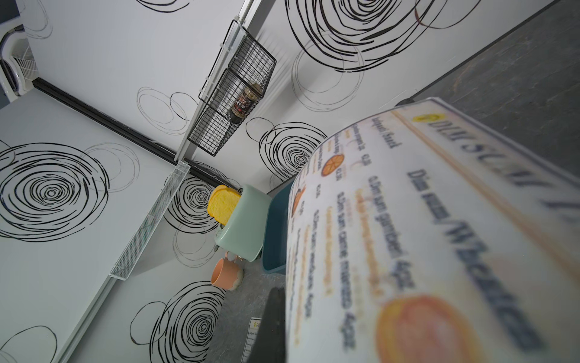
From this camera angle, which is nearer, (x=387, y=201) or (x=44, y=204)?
(x=387, y=201)

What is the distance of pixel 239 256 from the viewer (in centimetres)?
72.7

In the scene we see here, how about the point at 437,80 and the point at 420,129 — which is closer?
the point at 420,129

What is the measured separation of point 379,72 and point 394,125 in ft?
1.701

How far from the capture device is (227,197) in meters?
0.711

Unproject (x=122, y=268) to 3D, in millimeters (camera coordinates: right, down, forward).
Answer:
(-538, 272, 673)

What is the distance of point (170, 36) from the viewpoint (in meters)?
0.556

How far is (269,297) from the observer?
0.280ft

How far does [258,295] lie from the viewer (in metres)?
0.632

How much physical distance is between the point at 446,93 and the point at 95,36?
949mm

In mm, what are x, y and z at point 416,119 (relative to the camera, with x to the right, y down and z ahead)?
(59, -25, 90)

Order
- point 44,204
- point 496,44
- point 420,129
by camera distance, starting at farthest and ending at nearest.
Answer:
point 44,204 → point 496,44 → point 420,129

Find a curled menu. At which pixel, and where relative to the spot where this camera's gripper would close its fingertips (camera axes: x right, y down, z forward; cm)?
(423, 235), offset (3.8, -3.7, -3.9)

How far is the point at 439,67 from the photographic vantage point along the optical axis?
47.5 cm

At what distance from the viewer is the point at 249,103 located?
0.452 meters

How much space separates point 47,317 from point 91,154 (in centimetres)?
50.5

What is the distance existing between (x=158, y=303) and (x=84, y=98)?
31.45 inches

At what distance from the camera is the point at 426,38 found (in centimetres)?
44.3
